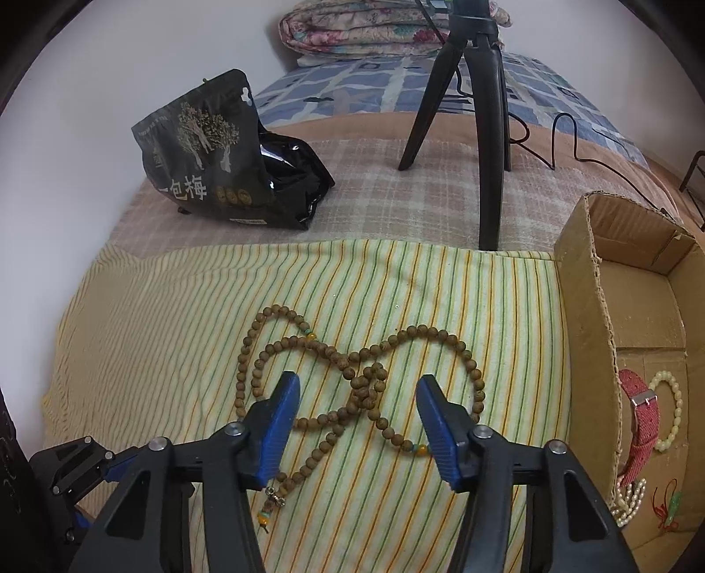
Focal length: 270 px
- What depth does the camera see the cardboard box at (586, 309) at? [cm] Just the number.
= 10.6
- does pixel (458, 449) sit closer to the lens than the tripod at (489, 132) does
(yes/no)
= Yes.
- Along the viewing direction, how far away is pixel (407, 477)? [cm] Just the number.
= 12.5
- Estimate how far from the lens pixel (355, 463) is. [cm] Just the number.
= 13.5
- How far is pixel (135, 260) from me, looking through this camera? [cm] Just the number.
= 26.7
